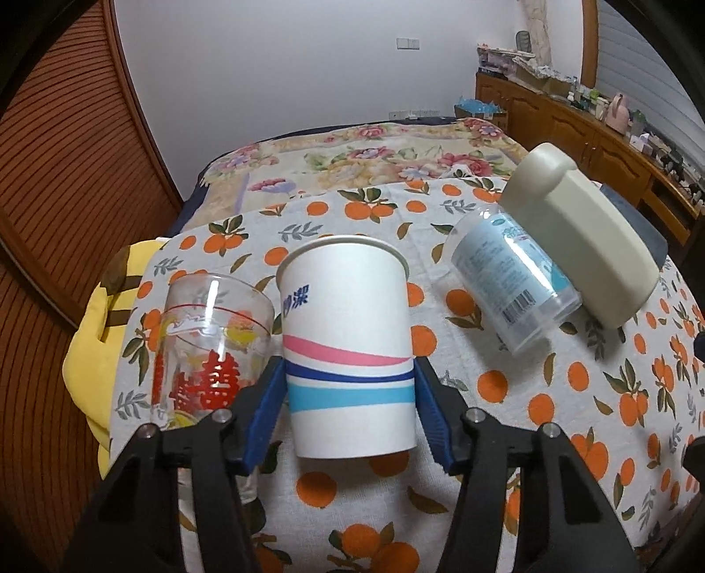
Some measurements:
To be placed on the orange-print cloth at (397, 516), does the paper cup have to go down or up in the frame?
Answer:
down
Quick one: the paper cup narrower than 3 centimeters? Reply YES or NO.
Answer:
NO
